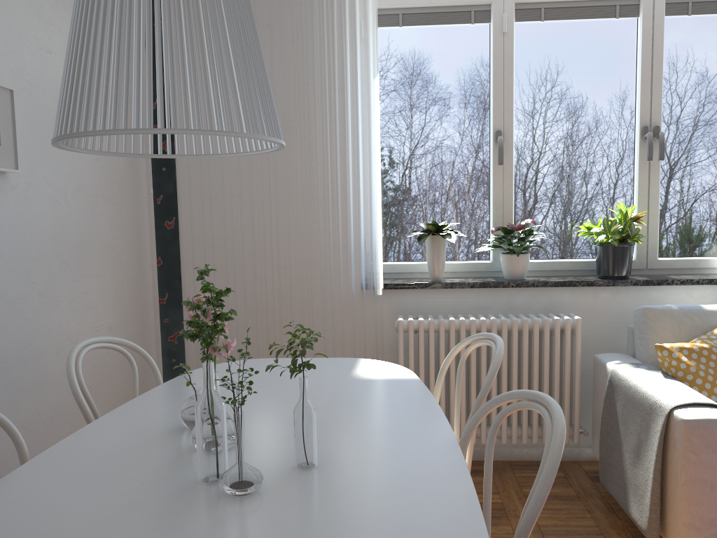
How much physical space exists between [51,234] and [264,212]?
1.05 meters

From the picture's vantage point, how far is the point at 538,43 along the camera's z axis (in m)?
3.26

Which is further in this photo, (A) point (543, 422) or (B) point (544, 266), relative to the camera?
(B) point (544, 266)

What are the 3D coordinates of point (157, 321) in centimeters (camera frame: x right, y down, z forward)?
(-106, 22, 327)

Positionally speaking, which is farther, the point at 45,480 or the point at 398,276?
the point at 398,276

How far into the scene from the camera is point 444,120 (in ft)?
10.9

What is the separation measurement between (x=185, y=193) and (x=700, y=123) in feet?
8.84

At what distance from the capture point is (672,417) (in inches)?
83.5

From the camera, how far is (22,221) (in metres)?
2.12

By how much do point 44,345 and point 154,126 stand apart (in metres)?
1.38

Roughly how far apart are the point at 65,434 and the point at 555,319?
217cm

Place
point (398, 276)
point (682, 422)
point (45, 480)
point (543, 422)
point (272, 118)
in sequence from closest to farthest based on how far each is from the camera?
point (272, 118) < point (45, 480) < point (682, 422) < point (543, 422) < point (398, 276)

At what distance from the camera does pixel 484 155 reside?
3.34 meters

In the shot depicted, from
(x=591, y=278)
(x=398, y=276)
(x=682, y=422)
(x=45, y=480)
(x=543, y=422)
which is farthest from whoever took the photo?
(x=398, y=276)

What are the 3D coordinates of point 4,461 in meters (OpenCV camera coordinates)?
(-1.14, 0.59, 2.01)

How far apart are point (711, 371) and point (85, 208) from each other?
2609 mm

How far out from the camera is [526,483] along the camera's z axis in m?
2.94

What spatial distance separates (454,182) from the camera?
336 centimetres

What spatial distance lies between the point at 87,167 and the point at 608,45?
263cm

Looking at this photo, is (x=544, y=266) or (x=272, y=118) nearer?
(x=272, y=118)

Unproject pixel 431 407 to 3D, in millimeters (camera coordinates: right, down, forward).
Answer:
(193, 335, 1634)

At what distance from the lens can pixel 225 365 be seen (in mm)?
2150

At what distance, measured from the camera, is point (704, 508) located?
80.7 inches
